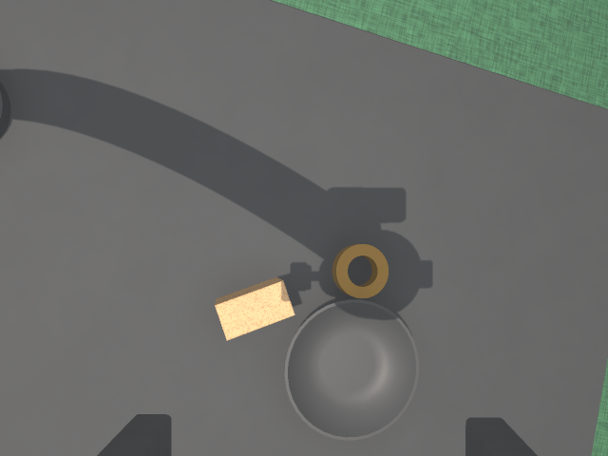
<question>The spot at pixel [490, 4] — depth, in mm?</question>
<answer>It's roughly 1271 mm from the lens.</answer>
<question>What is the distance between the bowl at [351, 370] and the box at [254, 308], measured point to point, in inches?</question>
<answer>Somewhere around 5.5 in.</answer>
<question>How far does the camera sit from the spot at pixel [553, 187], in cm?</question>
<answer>Around 53.5 cm.</answer>
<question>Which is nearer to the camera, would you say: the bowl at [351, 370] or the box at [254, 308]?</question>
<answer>The box, by the look of it.</answer>
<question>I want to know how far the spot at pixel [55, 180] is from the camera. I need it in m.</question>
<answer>Estimated at 0.448 m.</answer>
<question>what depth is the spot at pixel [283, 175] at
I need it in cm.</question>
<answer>48.4 cm, roughly.</answer>
